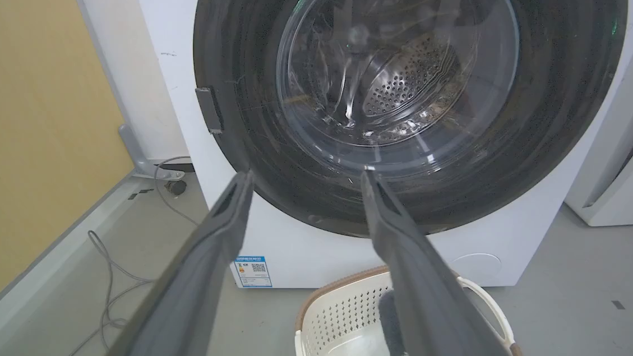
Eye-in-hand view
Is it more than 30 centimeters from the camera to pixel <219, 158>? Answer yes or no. Yes
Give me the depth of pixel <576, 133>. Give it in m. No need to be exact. 0.33 meters
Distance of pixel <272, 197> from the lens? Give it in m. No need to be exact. 0.42 meters
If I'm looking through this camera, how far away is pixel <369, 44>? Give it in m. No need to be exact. 0.35 meters
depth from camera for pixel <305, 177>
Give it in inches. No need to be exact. 16 inches
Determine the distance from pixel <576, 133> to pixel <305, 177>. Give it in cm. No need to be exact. 36 centimeters
